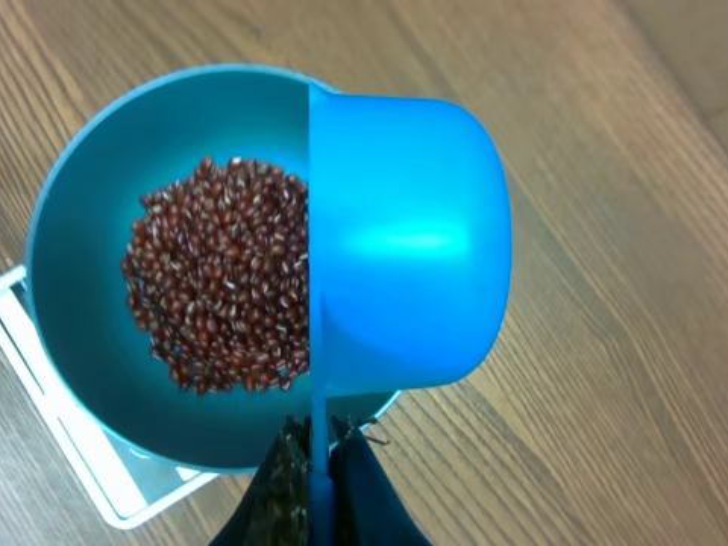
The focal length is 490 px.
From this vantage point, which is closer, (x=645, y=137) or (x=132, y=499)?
(x=132, y=499)

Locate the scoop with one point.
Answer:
(407,241)

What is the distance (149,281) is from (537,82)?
294 mm

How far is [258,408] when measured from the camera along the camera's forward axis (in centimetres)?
24.3

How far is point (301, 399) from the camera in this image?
24.7 cm

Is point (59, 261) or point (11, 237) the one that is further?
point (11, 237)

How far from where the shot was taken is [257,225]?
243 millimetres

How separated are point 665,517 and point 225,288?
12.95 inches

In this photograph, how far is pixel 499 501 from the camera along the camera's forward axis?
12.49 inches

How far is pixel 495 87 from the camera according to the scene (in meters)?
0.348

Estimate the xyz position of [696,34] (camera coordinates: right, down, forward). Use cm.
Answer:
(23.3, -16.8, 35.6)

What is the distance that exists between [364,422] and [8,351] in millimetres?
200

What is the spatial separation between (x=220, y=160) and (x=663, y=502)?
361 millimetres

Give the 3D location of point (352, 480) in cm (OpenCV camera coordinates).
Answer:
(-0.2, 2.9, 6.9)

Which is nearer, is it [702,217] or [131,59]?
[131,59]

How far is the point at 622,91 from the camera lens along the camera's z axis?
370mm

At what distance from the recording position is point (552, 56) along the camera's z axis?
36.1 centimetres

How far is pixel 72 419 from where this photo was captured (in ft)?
0.835
